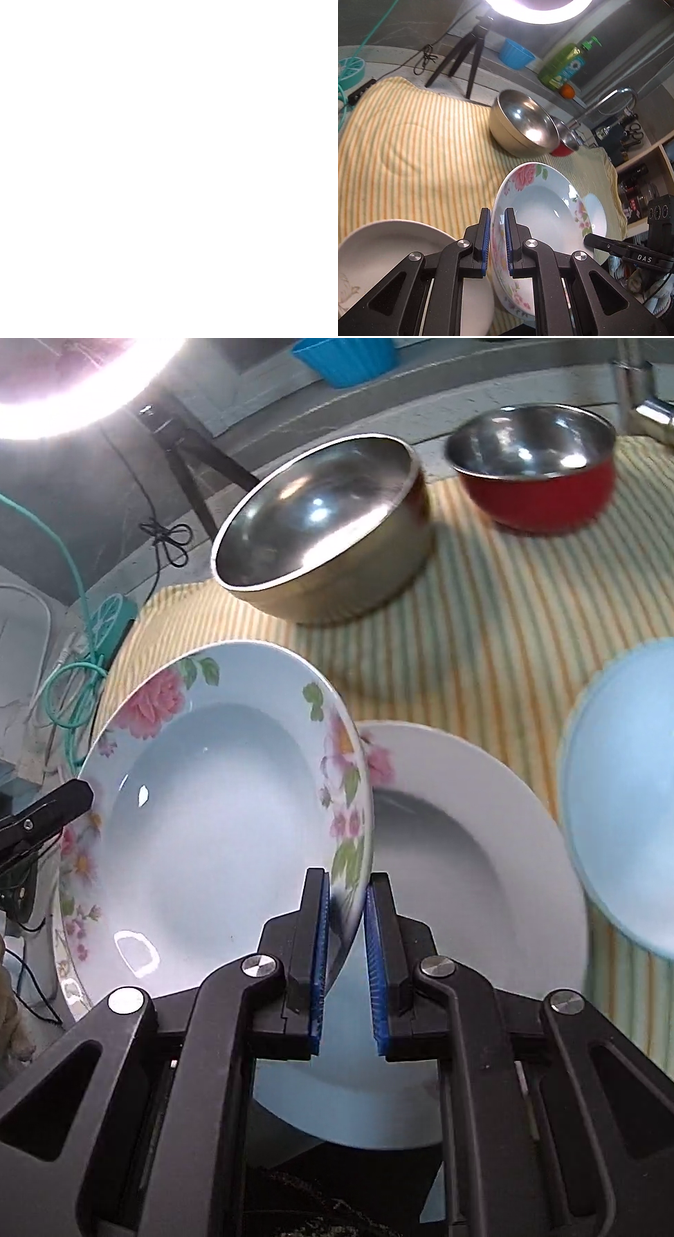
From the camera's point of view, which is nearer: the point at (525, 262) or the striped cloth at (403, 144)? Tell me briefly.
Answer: I'd say the point at (525, 262).
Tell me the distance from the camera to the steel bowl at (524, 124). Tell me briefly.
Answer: 319 millimeters.
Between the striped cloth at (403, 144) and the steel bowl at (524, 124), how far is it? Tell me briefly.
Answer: Close to 232 millimeters.
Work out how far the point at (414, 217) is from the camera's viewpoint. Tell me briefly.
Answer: Looks like 155 millimeters.
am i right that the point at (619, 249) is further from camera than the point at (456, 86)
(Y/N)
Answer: N
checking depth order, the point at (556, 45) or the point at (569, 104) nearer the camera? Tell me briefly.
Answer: The point at (556, 45) sits closer.
